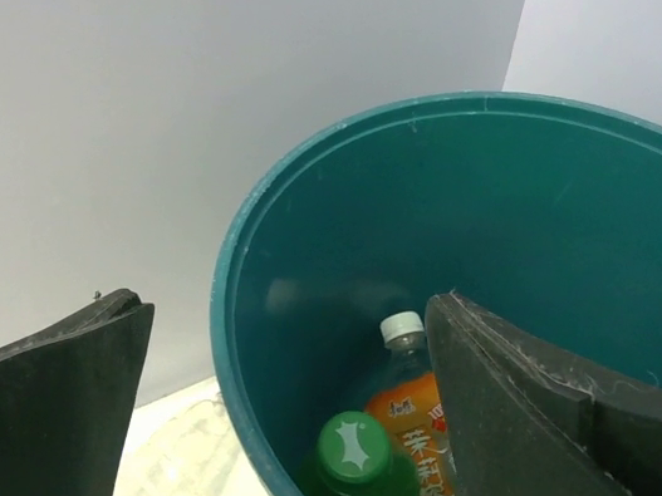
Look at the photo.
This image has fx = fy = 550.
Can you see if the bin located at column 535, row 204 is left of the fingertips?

nope

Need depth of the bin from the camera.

Depth: 306 millimetres.

